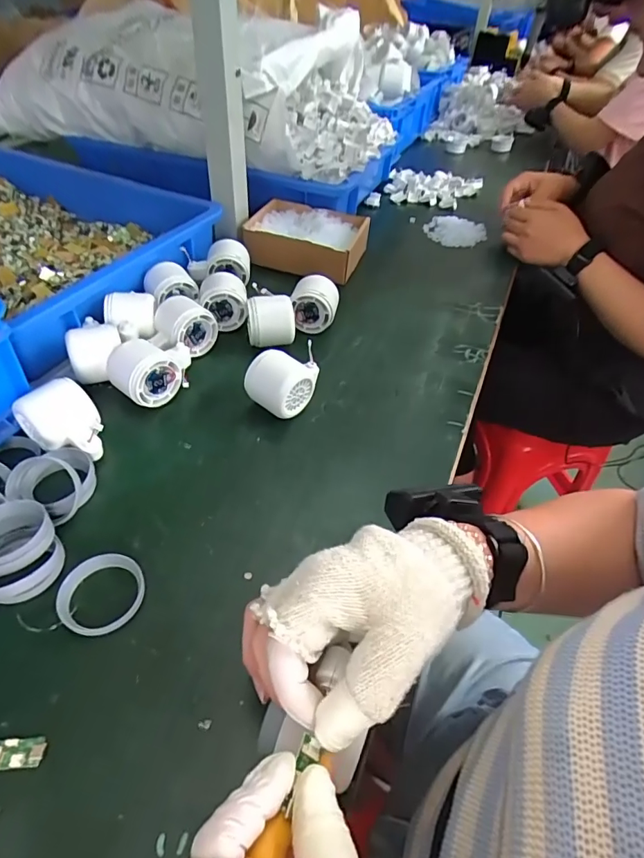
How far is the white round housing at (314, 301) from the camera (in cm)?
59.3
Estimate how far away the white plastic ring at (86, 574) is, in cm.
34.3
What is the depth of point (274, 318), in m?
0.545
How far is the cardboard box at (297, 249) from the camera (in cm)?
72.9
